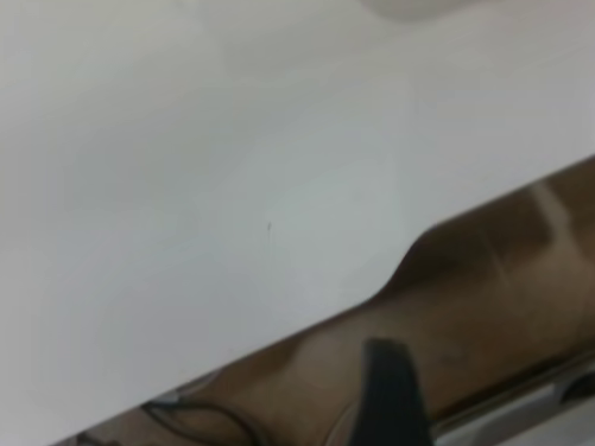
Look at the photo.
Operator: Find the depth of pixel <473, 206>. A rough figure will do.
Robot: Estimated at 17 inches.
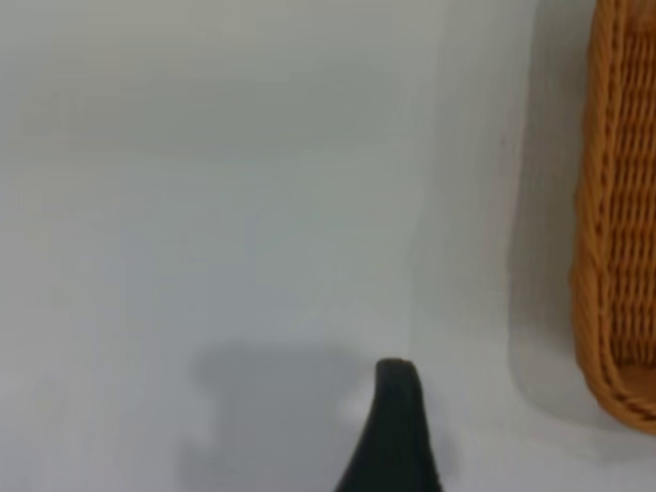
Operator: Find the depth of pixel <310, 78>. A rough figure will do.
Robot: Estimated at 17 inches.
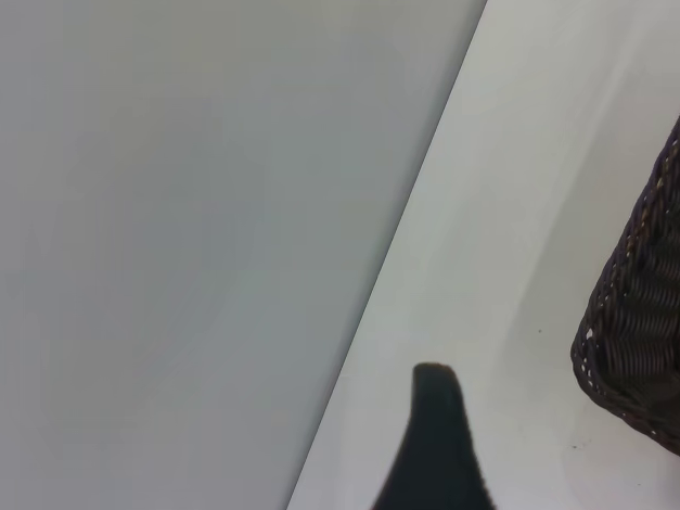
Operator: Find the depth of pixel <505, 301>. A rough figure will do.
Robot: Estimated at 24 inches.
